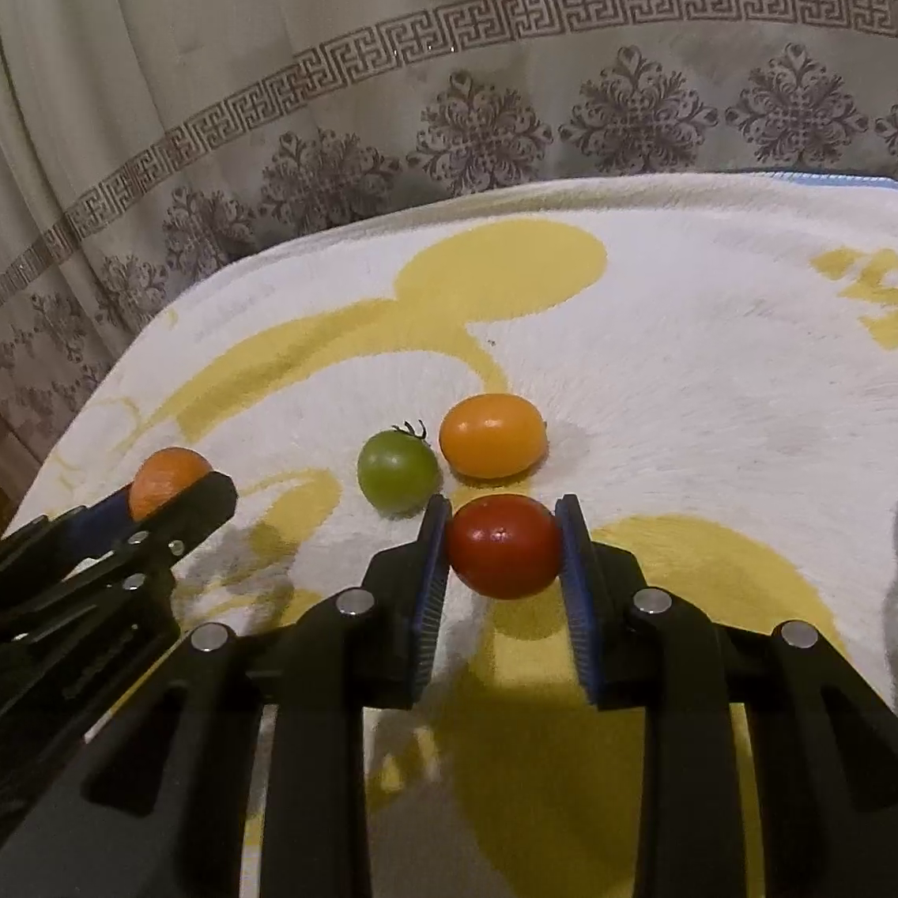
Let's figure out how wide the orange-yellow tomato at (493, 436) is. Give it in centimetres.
4.4
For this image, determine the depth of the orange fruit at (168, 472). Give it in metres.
0.144
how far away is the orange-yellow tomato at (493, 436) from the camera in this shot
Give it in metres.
0.190
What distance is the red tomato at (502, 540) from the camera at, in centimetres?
10.4
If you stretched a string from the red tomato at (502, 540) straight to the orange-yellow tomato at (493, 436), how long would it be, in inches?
3.4
